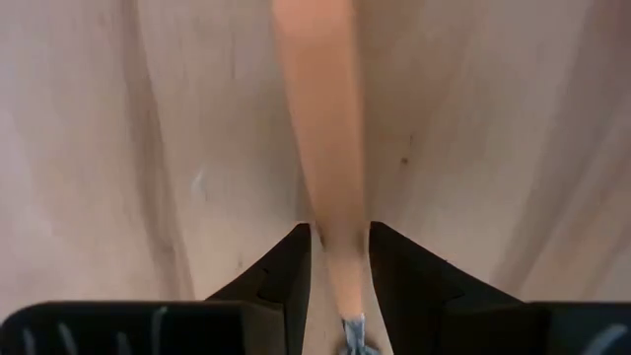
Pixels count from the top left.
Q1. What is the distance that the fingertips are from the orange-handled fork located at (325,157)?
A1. Approx. 0.027m

